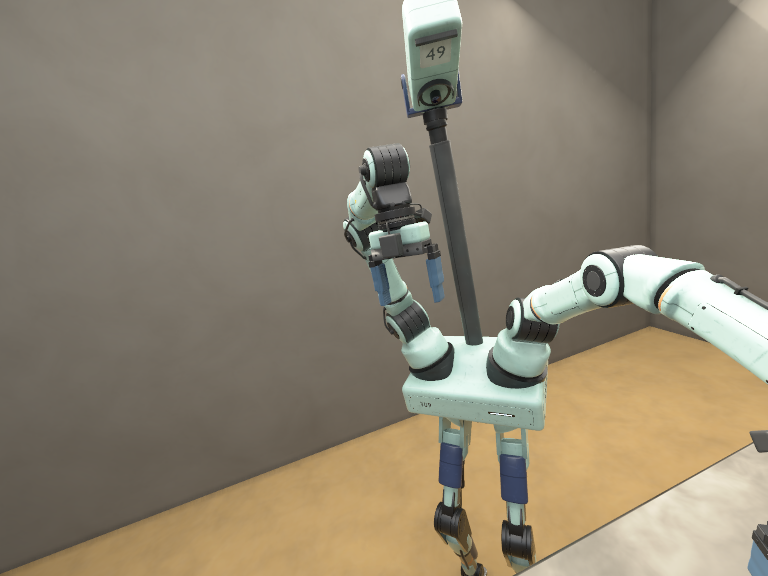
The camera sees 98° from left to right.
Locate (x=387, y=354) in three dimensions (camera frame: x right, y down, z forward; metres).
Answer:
(0.022, 0.411, 2.077)

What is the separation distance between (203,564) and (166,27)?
7.779ft

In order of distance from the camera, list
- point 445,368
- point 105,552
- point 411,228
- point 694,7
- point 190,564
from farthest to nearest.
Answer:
1. point 694,7
2. point 105,552
3. point 190,564
4. point 445,368
5. point 411,228

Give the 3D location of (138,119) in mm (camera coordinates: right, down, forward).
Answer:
(-1089, -748, 1493)

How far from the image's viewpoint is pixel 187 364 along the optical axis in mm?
1741

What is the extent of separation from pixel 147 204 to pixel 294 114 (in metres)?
0.815

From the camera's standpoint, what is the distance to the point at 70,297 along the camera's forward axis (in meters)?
1.538

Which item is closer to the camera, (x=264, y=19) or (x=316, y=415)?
(x=264, y=19)

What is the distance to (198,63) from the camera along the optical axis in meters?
1.520

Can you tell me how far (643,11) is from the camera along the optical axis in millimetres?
2176

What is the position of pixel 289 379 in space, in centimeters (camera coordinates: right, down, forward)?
(-53.9, 52.2, 191.9)

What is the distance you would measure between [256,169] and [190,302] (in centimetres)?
74.4

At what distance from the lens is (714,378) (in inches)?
79.31

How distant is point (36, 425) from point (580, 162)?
3371 mm

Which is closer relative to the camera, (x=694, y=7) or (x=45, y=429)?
(x=45, y=429)

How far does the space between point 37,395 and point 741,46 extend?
4034 mm

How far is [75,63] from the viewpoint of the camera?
139.5 cm

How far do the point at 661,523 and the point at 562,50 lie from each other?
8.037 ft

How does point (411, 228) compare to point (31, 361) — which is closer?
point (411, 228)

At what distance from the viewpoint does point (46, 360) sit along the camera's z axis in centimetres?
155.5

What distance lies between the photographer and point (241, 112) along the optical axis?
1.606m

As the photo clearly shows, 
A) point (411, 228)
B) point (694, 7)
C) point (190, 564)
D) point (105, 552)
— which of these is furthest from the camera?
point (694, 7)

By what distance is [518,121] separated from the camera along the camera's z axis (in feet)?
6.734
